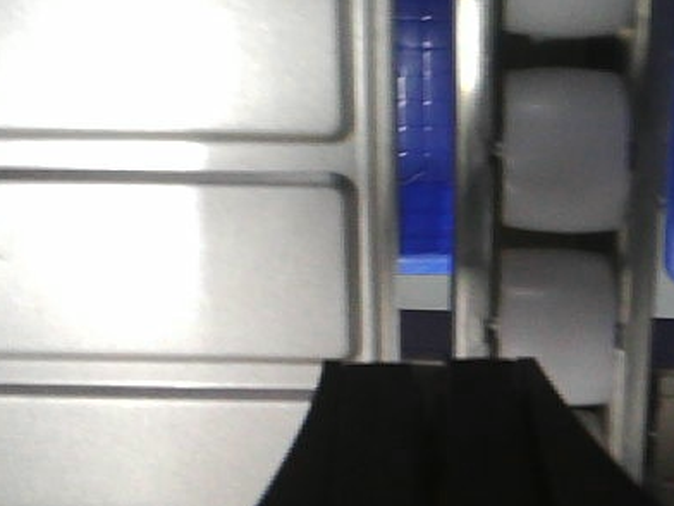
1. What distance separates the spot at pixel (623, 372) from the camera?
17.5cm
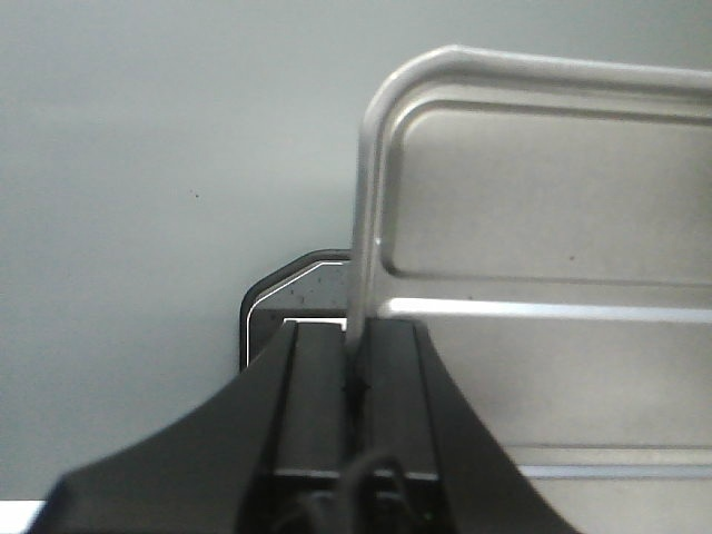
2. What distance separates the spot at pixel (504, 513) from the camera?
6.4cm
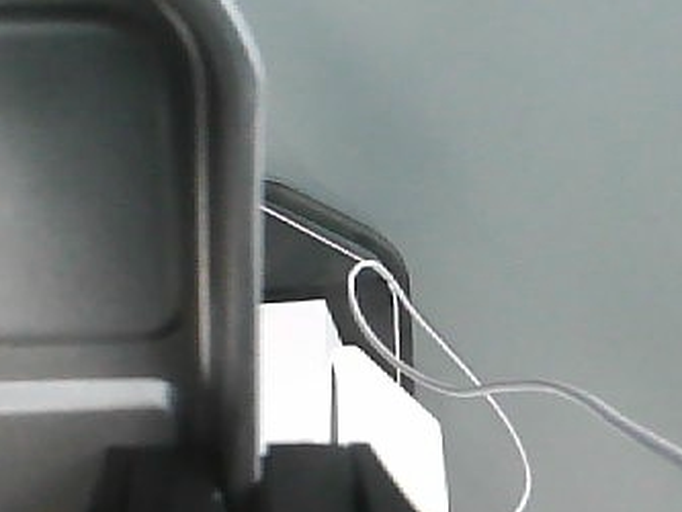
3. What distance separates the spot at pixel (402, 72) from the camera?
95.7cm
